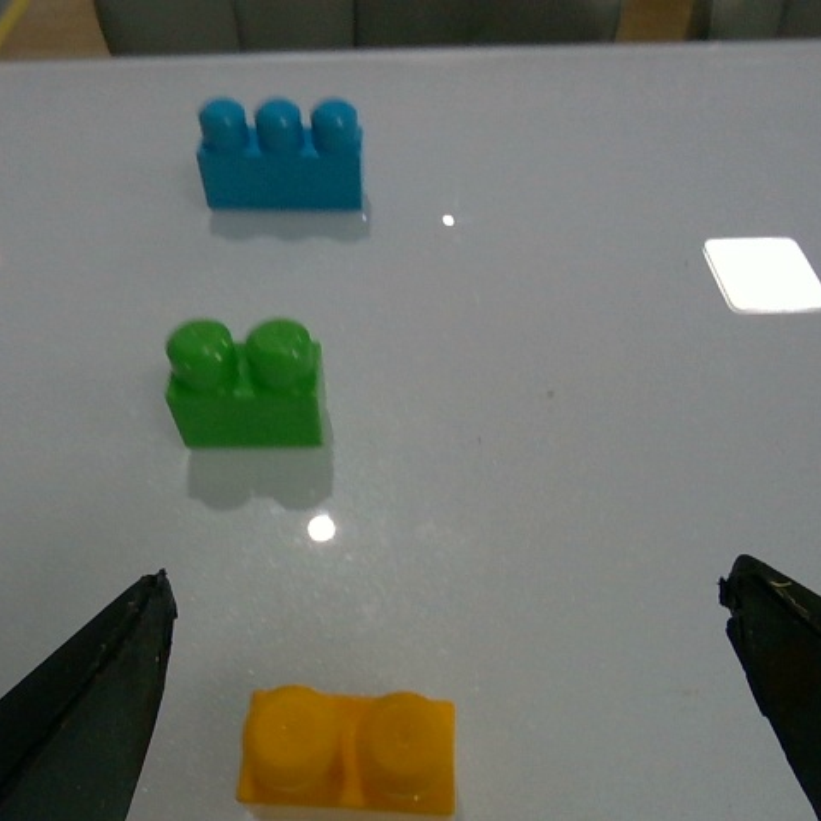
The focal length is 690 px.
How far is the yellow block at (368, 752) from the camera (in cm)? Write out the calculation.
Physical size ≈ 5.8 cm
Endpoints: (242, 745), (454, 757)
Size in the image = √((454 - 242)² + (757 - 745)²) = 212 px
Depth = focal length × physical size / size in the image = 690 × 5.8 / 212 = 18.9 cm
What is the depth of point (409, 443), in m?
0.318
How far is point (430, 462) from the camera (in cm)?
31.1
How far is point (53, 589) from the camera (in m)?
0.277
